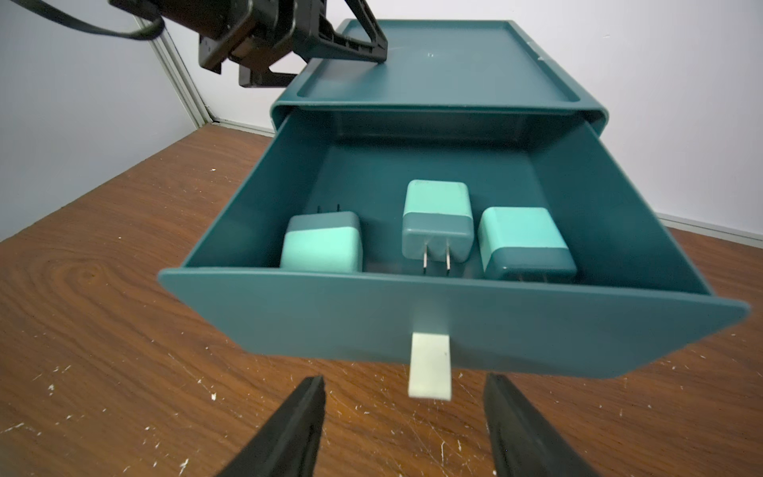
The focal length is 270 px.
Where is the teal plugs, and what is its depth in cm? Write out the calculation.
Location: (438, 218)
Edge pixels: (436, 261), (441, 181)
Size in pixels = sqrt((441 - 436)^2 + (261 - 181)^2) = 80 px
Real size ≈ 5.0 cm
Distance from the camera = focal length * real size / size in pixels = 270 * 5.0 / 80 = 16.9 cm
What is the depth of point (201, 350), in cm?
30.1
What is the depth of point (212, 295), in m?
0.10
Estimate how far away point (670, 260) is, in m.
0.10
